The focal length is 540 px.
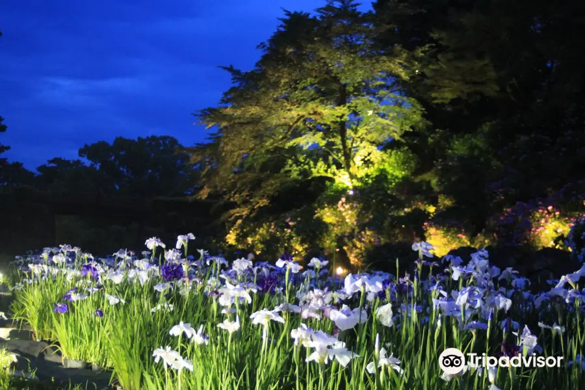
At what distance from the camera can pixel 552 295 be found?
303 centimetres

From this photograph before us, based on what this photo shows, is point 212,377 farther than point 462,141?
No

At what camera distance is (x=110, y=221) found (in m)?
19.9

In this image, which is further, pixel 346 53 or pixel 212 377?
pixel 346 53

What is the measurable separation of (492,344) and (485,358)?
0.78 m

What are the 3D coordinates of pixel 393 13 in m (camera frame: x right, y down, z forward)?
(2.15, -3.86, 11.56)

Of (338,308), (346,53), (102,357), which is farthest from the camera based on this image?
(346,53)

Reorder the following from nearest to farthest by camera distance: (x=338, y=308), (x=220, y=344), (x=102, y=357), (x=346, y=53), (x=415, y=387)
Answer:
(x=415, y=387)
(x=220, y=344)
(x=338, y=308)
(x=102, y=357)
(x=346, y=53)

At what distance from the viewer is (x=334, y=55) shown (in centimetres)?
1136

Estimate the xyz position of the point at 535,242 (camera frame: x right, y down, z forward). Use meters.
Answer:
(4.09, 0.80, 9.13)

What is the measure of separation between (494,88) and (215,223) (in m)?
7.27

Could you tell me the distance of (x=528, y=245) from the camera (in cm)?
915

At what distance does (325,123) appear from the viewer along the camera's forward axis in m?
12.9

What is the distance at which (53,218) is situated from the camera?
18.7 m

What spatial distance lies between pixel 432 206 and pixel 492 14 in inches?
166

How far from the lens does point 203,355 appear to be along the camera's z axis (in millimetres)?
2494

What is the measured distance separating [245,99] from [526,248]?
6.35m

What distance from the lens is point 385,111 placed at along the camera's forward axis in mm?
12164

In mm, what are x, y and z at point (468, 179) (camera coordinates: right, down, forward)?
(3485, -316, 10781)

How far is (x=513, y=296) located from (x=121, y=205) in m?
16.7

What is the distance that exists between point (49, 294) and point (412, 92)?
11.0 meters

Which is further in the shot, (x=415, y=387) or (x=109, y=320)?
(x=109, y=320)

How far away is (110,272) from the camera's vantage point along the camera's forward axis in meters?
4.07
